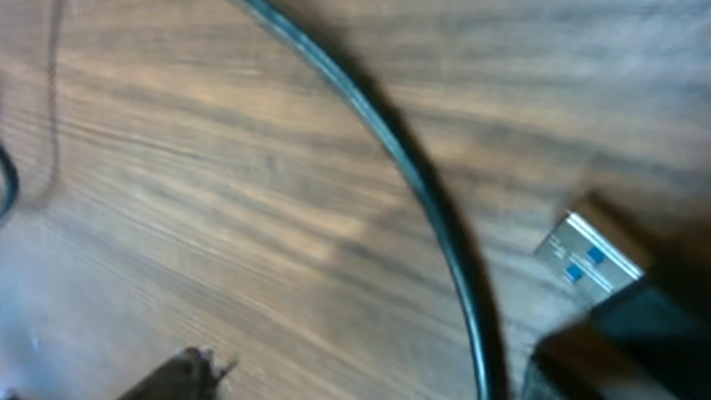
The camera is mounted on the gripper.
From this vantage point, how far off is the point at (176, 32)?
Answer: around 0.117 meters
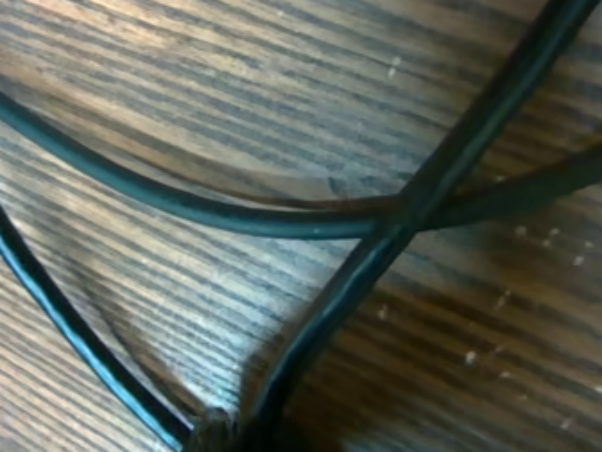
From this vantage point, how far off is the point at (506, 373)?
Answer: around 0.085 meters
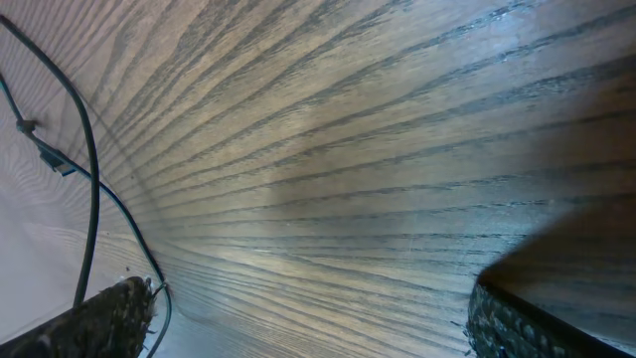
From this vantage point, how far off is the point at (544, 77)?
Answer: around 0.065 meters
